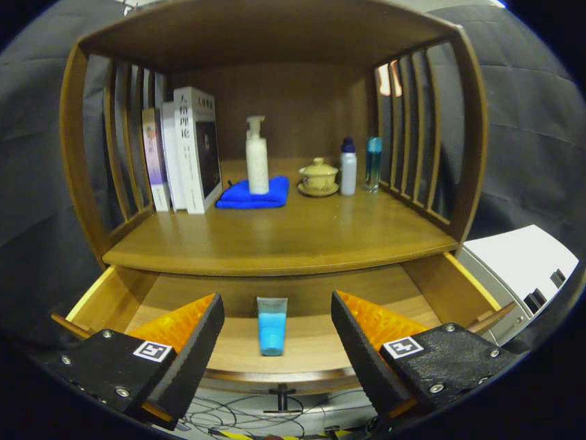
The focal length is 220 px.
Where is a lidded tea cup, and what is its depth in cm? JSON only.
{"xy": [318, 177], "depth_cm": 44.7}
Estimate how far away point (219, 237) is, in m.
0.32
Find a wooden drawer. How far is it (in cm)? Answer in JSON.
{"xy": [113, 296], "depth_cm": 23.8}
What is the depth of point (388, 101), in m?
0.43
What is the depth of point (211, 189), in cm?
47.3
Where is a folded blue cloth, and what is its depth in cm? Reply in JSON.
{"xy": [254, 201], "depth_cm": 42.8}
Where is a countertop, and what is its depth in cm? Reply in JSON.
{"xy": [281, 238], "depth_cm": 31.1}
